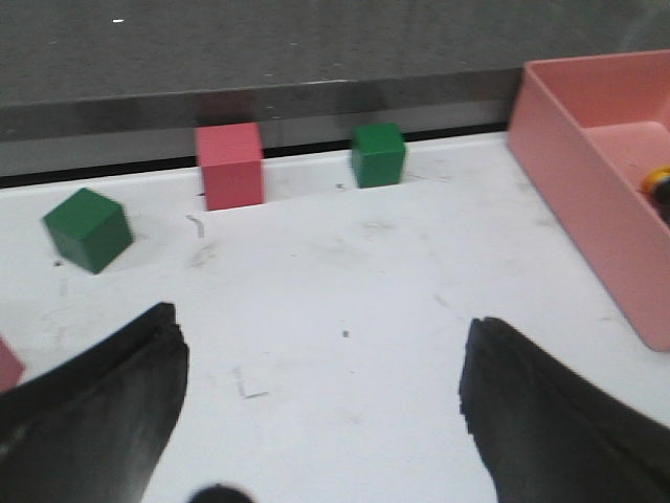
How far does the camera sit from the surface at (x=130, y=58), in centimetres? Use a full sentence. Along the camera's viewing axis, the surface at (x=130, y=58) is 53.0 cm out.
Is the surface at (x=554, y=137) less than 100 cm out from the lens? Yes
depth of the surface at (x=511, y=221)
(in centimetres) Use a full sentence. From where the picture was taken, the surface at (x=511, y=221) is about 53.6 cm away.
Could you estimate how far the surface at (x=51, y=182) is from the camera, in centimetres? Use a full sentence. From the viewpoint of this photo, the surface at (x=51, y=182) is 53.9 cm away.
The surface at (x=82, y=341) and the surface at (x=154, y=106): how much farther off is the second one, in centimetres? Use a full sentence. Seen from the camera, the surface at (x=154, y=106) lies further off than the surface at (x=82, y=341) by about 8.4 cm.
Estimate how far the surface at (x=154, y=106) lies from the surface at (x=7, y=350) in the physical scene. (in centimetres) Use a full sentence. The segment joining the surface at (x=7, y=350) and the surface at (x=154, y=106) has a length of 25.0 cm.
